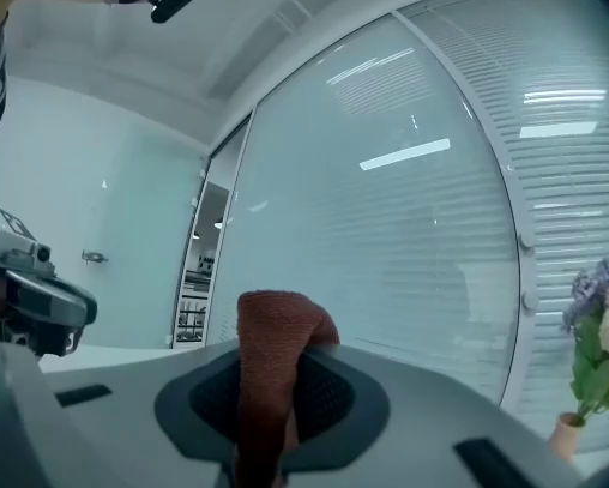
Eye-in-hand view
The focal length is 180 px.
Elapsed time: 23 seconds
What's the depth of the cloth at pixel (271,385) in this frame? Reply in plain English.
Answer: 66 millimetres.
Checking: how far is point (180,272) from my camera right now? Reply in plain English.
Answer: Roughly 1484 millimetres.
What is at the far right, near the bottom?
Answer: It is a small vase holding purple and white flowers with green leaves.
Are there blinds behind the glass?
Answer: Yes, horizontal blinds can be seen behind the glass.
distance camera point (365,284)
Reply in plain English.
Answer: 408 millimetres or so.
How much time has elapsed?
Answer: The elapsed time is 23 seconds.
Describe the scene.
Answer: A wide-angle camera looks out over a pale gripper in a bright indoor room with large glass panels and blinds. The gripper's dark jaws are around a piece of fabric. Other equipment is visible on the left, and a narrow gap between the panels shows shelves beyond.
